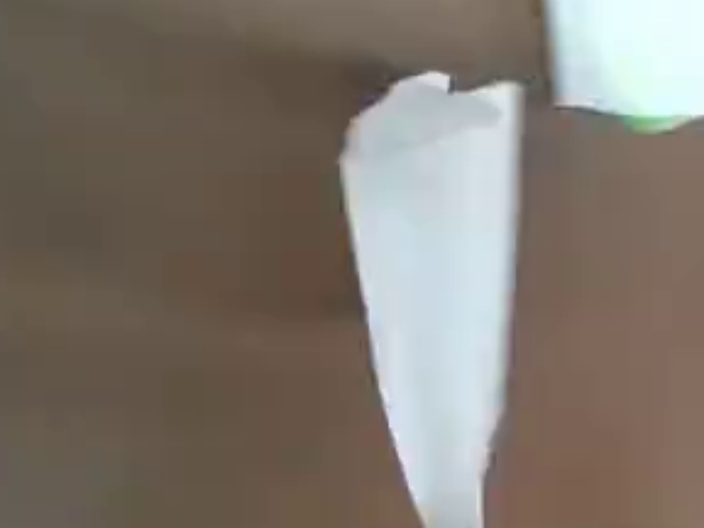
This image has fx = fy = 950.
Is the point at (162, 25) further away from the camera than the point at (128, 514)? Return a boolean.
False
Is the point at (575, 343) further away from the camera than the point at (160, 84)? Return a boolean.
True
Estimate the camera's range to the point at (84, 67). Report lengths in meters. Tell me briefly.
0.406 m.
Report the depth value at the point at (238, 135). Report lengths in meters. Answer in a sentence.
It's roughly 0.422 m from the lens.
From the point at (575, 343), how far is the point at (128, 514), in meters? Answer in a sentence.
That's roughly 0.235 m.
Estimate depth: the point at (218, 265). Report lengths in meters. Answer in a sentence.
The point at (218, 265) sits about 0.440 m away.
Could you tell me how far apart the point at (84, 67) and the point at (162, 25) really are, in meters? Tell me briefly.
Best guess: 0.035 m.
